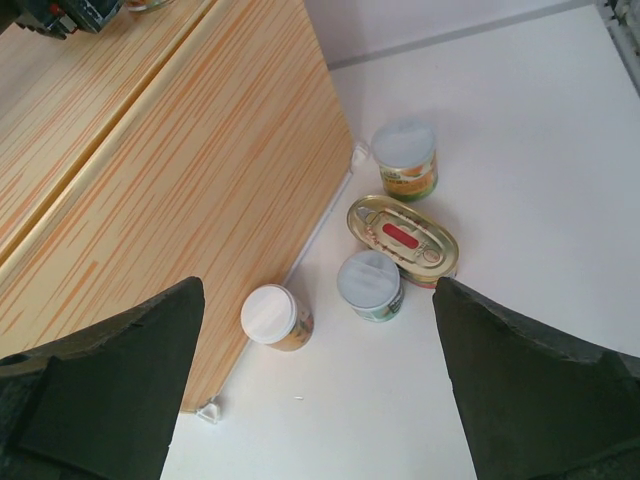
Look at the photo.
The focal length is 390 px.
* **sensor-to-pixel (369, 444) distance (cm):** 41.6
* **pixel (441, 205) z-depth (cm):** 50.6
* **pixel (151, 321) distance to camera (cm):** 10.2
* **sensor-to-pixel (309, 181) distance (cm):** 48.9
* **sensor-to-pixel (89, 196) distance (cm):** 26.1
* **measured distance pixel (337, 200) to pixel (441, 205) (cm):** 14.2
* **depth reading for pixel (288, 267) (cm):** 51.6
